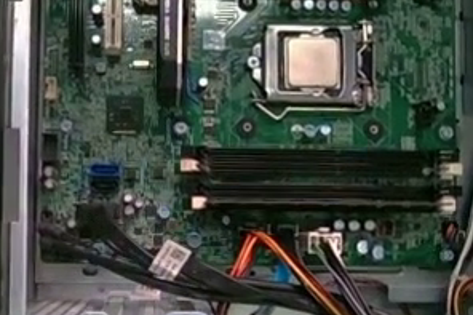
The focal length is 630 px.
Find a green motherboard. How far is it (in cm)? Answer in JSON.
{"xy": [275, 67], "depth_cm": 36.6}
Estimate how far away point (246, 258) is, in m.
0.328
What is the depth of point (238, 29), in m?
0.370
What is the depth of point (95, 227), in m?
0.317
